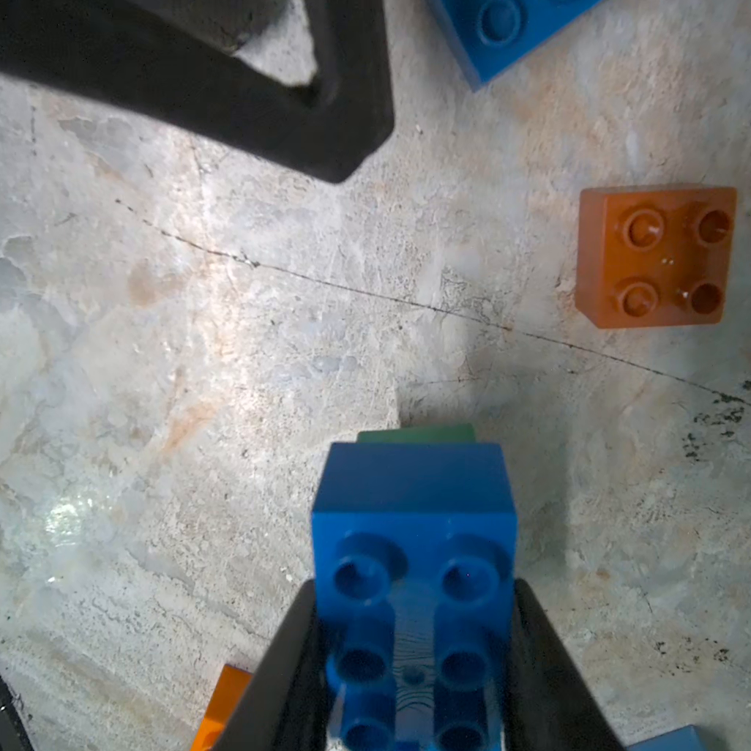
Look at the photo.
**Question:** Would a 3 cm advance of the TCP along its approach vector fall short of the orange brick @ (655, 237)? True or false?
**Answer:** true

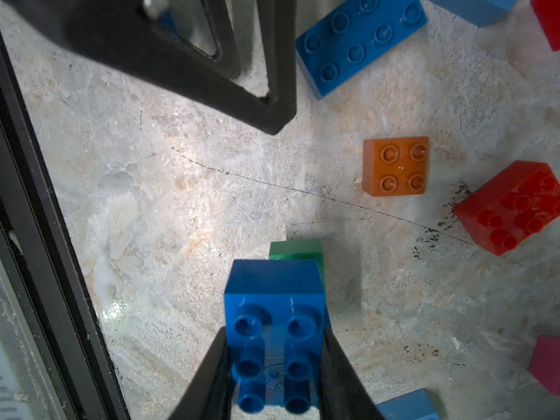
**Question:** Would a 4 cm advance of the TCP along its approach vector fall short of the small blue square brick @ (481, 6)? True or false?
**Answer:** true

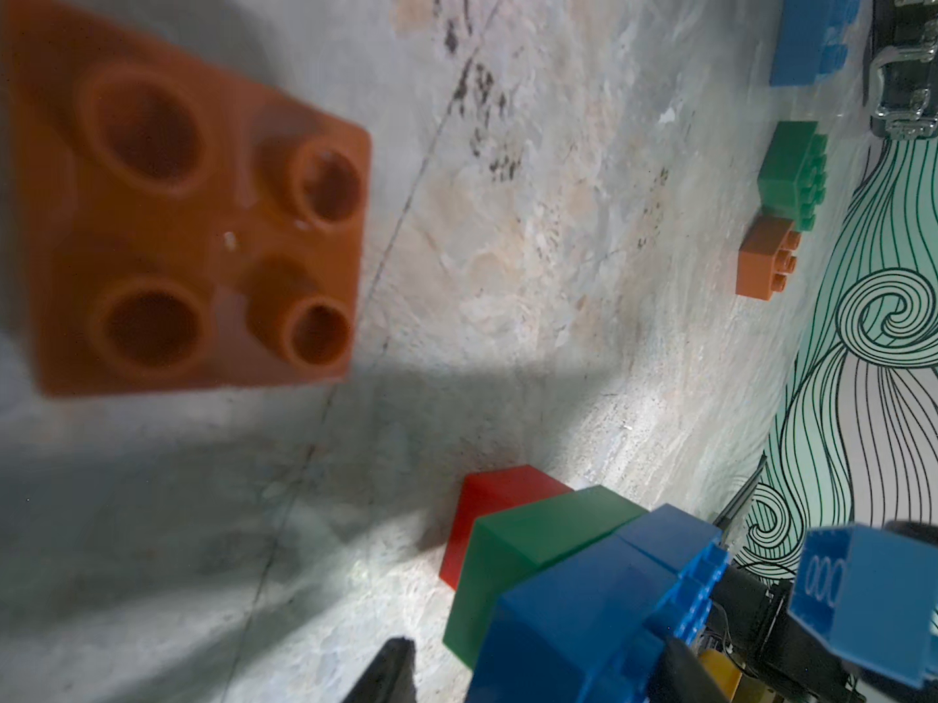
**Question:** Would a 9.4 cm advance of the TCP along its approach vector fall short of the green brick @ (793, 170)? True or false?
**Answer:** true

